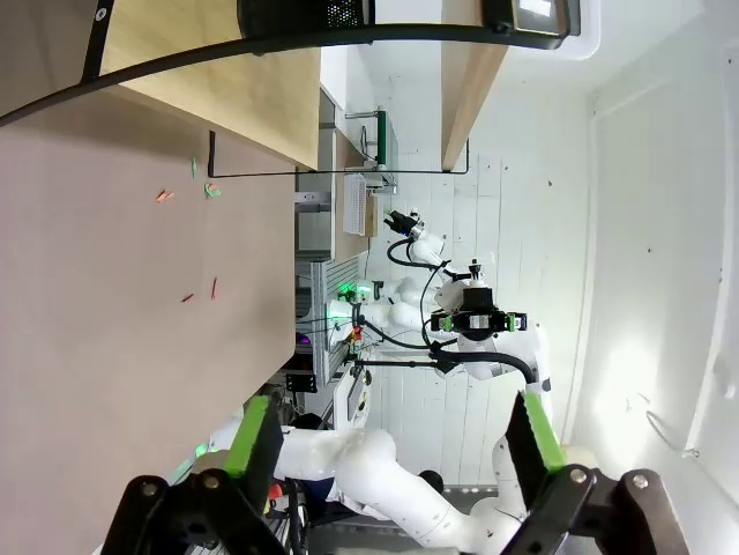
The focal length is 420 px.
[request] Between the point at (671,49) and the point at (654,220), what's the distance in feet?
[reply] Around 3.7 ft
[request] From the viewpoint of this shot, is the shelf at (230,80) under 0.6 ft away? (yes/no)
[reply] No
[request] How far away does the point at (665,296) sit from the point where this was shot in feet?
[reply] Around 7.1 ft
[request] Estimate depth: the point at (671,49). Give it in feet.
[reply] Around 5.8 ft
